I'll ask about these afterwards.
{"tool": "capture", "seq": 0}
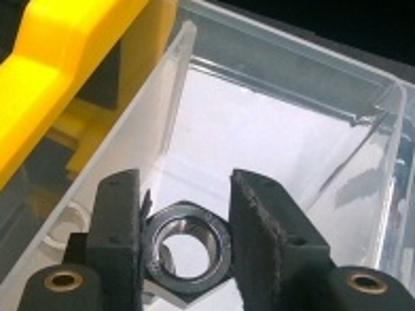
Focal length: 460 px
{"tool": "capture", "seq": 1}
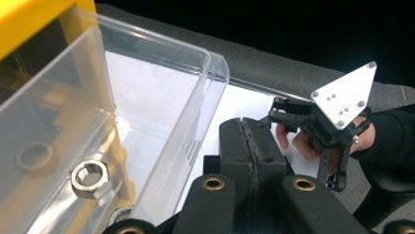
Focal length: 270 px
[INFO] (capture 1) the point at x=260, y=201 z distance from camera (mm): 81
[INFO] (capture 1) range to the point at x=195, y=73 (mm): 157
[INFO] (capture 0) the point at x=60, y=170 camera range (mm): 199
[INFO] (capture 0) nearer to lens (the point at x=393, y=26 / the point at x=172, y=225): point at x=172, y=225
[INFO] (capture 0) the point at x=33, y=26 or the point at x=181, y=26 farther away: point at x=181, y=26
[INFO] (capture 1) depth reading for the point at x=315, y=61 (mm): 1466
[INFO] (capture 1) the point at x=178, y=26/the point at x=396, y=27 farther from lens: point at x=178, y=26
